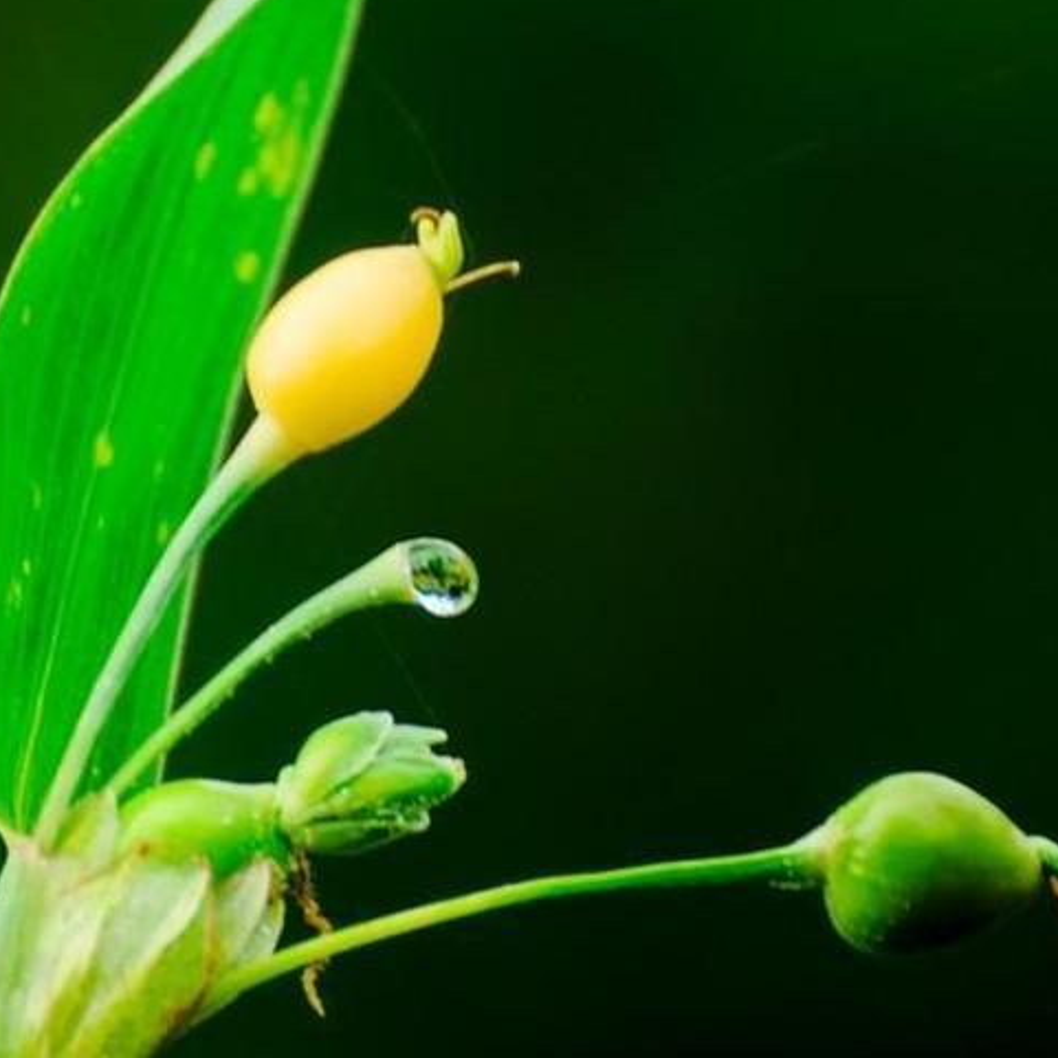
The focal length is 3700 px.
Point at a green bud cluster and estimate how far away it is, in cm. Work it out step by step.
Position in the image: (304, 801)
Edges: (119, 845), (463, 766)
Size in pixels = √((463 − 119)² + (845 − 766)²) = 353 px
Actual size ≈ 1.4 cm
Distance = focal length × actual size ÷ size in pixels = 3700 × 1.4 ÷ 353 = 14.7 cm
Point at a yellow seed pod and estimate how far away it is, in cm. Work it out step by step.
Position in the image: (357, 335)
Edges: (271, 421), (458, 234)
Size in pixels = √((458 − 271)² + (421 − 234)²) = 264 px
Actual size ≈ 1.1 cm
Distance = focal length × actual size ÷ size in pixels = 3700 × 1.1 ÷ 264 = 15.4 cm
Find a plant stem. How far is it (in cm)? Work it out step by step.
Position in the image: (535, 891)
Edges: (214, 988), (821, 847)
Size in pixels = √((821 − 214)² + (988 − 847)²) = 623 px
Actual size ≈ 2.5 cm
Distance = focal length × actual size ÷ size in pixels = 3700 × 2.5 ÷ 623 = 14.8 cm
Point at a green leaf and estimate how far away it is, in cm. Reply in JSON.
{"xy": [128, 377], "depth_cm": 16.1}
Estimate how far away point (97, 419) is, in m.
0.159
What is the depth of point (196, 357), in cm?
16.3
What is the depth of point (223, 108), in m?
0.166
